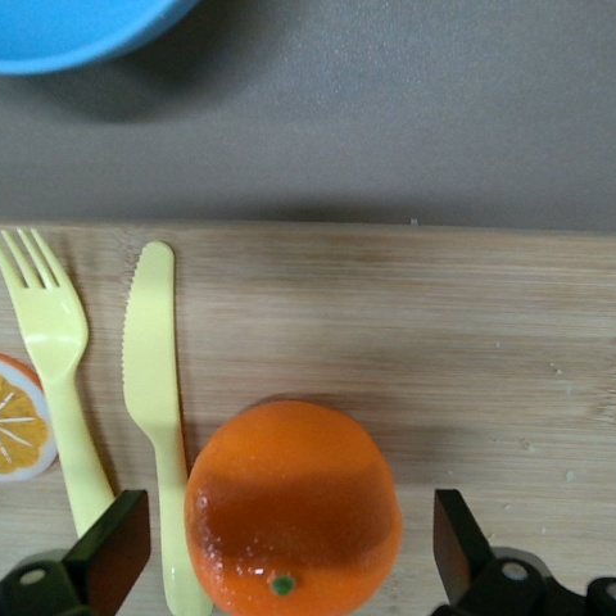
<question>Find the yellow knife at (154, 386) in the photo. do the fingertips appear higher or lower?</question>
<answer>lower</answer>
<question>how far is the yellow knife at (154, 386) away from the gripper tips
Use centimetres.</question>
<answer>7.1 cm</answer>
